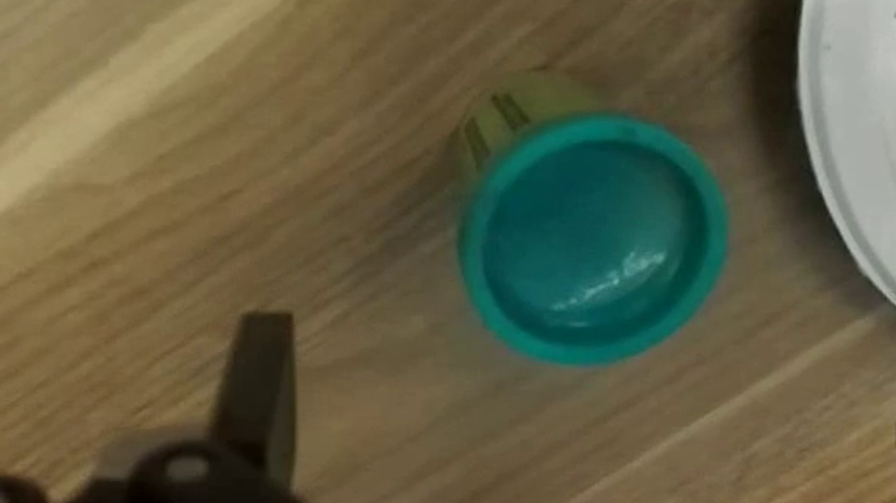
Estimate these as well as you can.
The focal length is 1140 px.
Operator: What depth does the camera see the teal lid seen at column 594, row 226 at? Reply in plain English.
Robot: The range from the camera to the teal lid seen at column 594, row 226 is 0.219 m.
Operator: What would you say the width of the teal lid seen at column 594, row 226 is? Reply in plain English.
Robot: A gripper closing on the teal lid seen at column 594, row 226 needs an opening of about 0.050 m.
